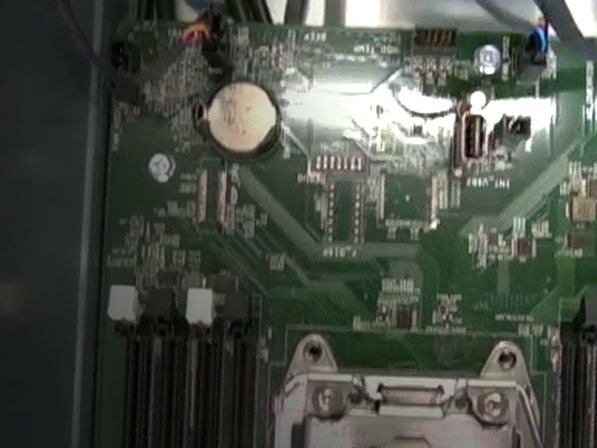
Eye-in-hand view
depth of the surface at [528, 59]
roughly 16.9 cm
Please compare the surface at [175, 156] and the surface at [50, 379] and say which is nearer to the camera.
the surface at [50, 379]
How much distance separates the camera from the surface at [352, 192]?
roughly 18.0 cm
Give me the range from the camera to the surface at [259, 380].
roughly 17.4 cm
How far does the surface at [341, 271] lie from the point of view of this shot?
roughly 17.7 cm
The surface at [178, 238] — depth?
roughly 18.2 cm
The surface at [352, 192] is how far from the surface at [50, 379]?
roughly 9.5 cm
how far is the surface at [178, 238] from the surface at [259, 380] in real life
roughly 4.7 cm
